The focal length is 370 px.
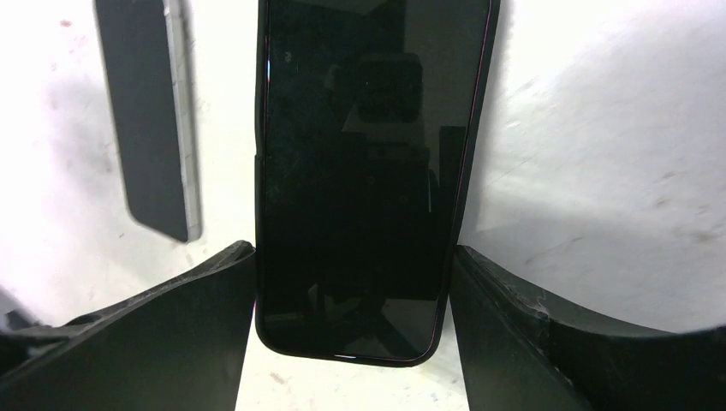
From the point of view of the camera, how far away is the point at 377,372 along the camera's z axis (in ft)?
0.630

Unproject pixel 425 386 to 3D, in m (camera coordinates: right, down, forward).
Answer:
(0.031, 0.088, 0.179)

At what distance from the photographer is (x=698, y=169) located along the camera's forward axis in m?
0.107

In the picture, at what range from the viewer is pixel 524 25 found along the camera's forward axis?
0.391ft

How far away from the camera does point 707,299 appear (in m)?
0.114

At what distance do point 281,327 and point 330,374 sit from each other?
7.8cm

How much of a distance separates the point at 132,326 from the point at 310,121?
0.277 ft

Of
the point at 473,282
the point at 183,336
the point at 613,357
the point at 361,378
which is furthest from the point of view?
the point at 361,378

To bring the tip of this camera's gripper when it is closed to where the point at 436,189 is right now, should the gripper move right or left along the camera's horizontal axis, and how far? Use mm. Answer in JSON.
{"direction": "right", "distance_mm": 30}

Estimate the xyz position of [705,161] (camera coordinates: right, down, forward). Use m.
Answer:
(0.099, -0.013, 0.106)

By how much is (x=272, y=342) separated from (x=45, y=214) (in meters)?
0.343

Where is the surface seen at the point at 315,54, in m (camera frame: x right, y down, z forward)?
(-0.015, -0.050, 0.124)

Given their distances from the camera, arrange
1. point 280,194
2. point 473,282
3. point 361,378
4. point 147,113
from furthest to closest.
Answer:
point 147,113 → point 361,378 → point 280,194 → point 473,282

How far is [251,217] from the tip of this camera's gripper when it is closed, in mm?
84

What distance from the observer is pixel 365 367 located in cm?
19.5

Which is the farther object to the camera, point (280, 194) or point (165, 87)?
point (165, 87)

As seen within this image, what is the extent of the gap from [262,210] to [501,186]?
8.9 centimetres

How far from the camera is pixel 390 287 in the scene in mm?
141

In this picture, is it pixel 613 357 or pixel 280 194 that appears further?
pixel 280 194

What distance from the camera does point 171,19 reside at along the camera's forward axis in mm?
187

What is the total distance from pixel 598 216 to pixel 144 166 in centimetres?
24.8

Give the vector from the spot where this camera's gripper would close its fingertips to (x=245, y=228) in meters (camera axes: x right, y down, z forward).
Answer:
(-0.063, -0.005, 0.065)

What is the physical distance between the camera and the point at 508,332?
86mm

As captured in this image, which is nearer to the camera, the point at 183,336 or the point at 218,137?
the point at 183,336

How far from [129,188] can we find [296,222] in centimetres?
17.9

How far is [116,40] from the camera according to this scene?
0.704 ft

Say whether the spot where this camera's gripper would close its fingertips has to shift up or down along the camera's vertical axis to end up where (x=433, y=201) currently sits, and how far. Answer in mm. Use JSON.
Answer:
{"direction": "up", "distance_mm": 19}
